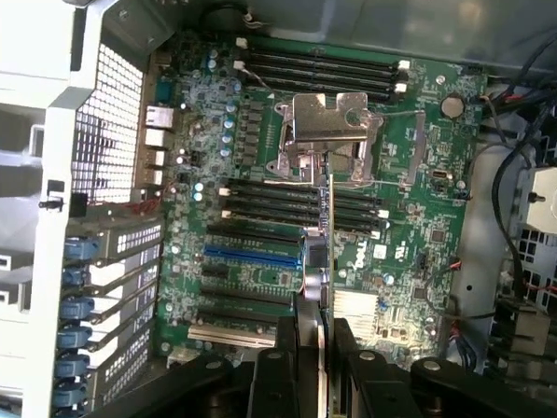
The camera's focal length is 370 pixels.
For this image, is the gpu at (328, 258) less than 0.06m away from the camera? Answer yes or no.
No.
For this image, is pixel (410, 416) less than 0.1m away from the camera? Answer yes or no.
Yes.
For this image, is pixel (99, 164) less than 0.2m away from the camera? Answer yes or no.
No.
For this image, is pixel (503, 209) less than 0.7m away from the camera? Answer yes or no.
Yes.
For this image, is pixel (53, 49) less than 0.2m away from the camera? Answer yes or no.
No.
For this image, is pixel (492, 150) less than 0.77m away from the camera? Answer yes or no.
Yes.
